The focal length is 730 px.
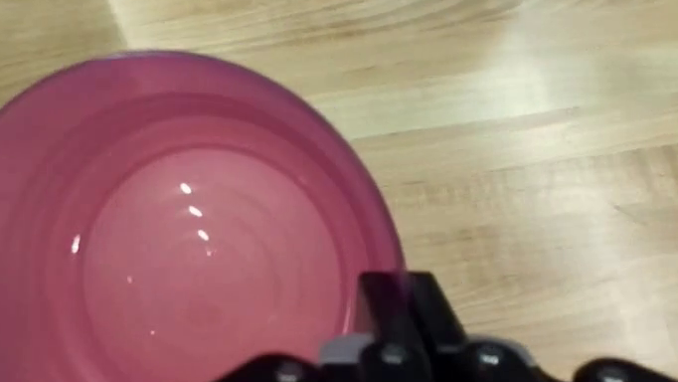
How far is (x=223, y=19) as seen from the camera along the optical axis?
380 millimetres

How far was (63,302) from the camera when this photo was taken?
0.637 ft

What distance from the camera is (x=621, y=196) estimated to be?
0.366m

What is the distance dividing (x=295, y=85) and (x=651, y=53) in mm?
182

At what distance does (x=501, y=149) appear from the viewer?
1.207 ft

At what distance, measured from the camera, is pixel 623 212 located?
0.363 metres

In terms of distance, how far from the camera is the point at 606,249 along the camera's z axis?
35.7 centimetres

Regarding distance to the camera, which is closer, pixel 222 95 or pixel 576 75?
pixel 222 95

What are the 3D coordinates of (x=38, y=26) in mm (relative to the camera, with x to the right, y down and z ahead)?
(-156, -85, 373)

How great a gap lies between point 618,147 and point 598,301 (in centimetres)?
7.8

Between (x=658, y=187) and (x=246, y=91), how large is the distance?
0.827 feet

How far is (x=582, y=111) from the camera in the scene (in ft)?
1.240

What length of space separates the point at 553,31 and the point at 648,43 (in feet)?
0.159

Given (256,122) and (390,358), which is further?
(256,122)

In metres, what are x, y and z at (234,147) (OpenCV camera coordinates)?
(-0.029, -0.012, 0.200)

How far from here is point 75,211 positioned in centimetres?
19.5

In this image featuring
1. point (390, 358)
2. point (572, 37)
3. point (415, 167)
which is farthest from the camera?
point (572, 37)

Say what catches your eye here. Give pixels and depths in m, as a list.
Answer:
- purple bowl (172, 270): 0.201 m
